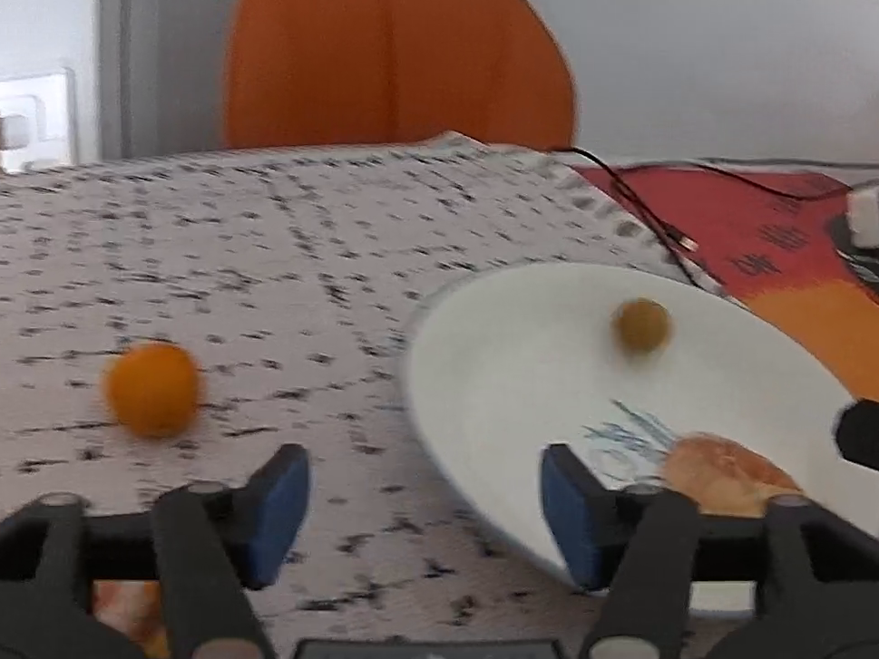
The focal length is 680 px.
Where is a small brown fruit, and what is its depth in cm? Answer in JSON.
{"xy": [642, 325], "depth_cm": 30.8}
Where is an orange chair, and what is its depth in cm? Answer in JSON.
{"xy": [389, 46], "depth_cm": 78.7}
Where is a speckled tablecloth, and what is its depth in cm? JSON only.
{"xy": [71, 291], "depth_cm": 30.7}
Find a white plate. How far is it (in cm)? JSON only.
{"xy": [497, 383], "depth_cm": 27.9}
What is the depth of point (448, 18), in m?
0.808
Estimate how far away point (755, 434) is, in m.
0.278
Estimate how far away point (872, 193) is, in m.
0.539
